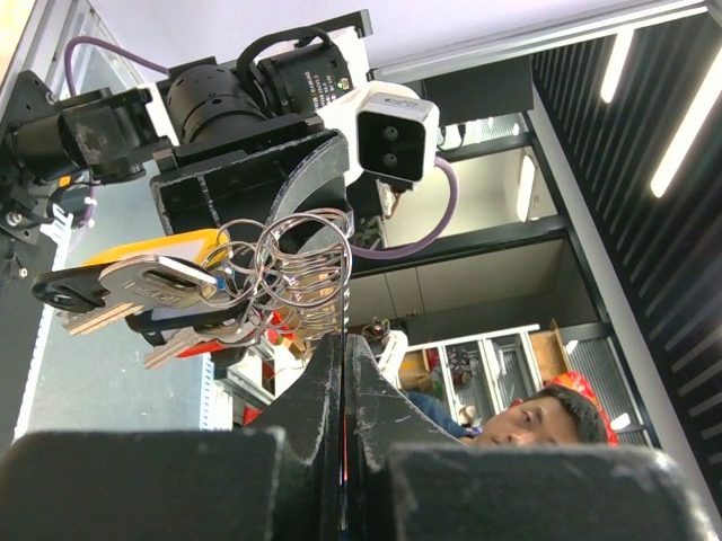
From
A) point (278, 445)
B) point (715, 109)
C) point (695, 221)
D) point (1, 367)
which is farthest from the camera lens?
point (695, 221)

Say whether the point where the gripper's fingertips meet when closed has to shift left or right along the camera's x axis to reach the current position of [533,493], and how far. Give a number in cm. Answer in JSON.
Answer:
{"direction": "right", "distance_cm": 1.7}

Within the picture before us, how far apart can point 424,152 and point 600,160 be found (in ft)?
13.438

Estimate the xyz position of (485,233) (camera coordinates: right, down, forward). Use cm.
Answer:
(105.5, -31.1, 418.6)

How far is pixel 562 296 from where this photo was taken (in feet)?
13.853

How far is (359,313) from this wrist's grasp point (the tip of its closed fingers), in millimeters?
4345

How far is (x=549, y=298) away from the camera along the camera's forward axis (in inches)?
167.34

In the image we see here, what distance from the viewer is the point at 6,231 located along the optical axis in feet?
1.478

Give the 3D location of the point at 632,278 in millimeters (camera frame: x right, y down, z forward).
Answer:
(2077, 65, 3796)

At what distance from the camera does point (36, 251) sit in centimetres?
48.7

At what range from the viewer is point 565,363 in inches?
145.35

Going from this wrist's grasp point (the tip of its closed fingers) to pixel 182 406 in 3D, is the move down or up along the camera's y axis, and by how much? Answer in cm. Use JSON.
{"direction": "down", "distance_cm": 18.6}

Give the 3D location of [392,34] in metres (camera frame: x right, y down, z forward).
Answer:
(0.049, -0.380, 0.783)

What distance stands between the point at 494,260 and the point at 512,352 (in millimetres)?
830

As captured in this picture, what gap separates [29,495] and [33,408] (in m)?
0.523

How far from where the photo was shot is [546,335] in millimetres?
3795

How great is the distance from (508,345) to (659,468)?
3992mm

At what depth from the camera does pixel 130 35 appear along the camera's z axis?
28.41 inches

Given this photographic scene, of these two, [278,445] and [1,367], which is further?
[1,367]

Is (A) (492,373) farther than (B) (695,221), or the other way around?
(A) (492,373)

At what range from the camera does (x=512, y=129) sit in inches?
170.97

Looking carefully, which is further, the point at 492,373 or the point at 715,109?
the point at 492,373

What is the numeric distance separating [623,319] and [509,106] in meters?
3.363

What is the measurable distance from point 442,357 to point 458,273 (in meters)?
0.851

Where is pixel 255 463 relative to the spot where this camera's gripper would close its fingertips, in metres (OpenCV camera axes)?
(-0.003, -0.004, -0.110)

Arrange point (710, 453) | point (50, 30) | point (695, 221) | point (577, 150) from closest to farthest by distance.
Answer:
point (50, 30) → point (695, 221) → point (710, 453) → point (577, 150)

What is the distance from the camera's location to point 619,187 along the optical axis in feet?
12.094
